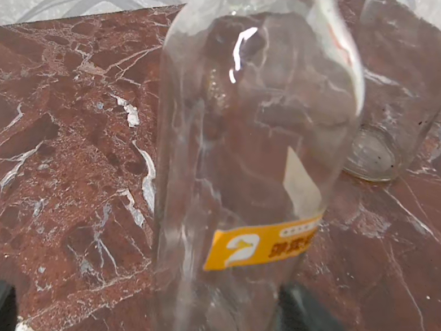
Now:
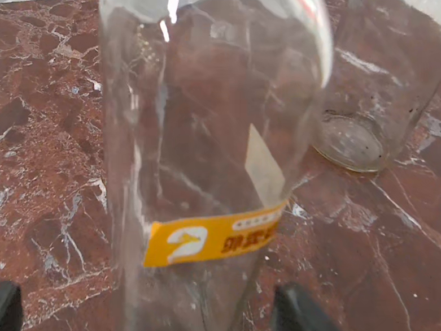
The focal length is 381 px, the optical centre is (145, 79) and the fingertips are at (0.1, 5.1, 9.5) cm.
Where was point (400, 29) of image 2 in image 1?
[409, 42]
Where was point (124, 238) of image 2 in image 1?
[185, 244]
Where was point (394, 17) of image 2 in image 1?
[404, 30]
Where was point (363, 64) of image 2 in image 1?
[375, 77]
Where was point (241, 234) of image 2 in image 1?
[286, 241]
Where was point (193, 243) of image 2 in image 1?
[246, 249]
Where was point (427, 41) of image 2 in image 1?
[435, 53]
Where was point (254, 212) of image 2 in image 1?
[297, 221]
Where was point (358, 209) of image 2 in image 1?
[372, 216]
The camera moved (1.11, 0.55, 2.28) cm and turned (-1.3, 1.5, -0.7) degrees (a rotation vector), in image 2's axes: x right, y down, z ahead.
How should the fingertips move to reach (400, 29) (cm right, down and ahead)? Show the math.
Match in image 1: (409, 42)
Lens distortion: small, but non-square pixels can throw off triangulation
Estimated depth ≈ 24.6 cm
Right of the camera ≈ 16.5 cm
Down from the camera ≈ -3.0 cm
From the fingertips = (right, down, depth) - fingertips = (16.5, -3.0, 24.6) - (0.1, 5.1, 9.5) = (16.4, -8.1, 15.1) cm
Would closing now pinch that exact spot? no
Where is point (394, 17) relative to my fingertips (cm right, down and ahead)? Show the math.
Match in image 1: (404, 30)
Lens distortion: small
Without the rotation = (404, 30) rotated by (1.3, -1.5, 0.7) degrees = (391, 25)
Disparity in y = 25 - 17 = 8 px, too small to triangulate
Estimated depth ≈ 24.6 cm
Right of the camera ≈ 16.2 cm
Down from the camera ≈ -3.8 cm
From the fingertips = (right, down, depth) - fingertips = (16.2, -3.8, 24.6) - (0.1, 5.1, 9.5) = (16.1, -8.9, 15.1) cm
Would closing now pinch that exact spot? no
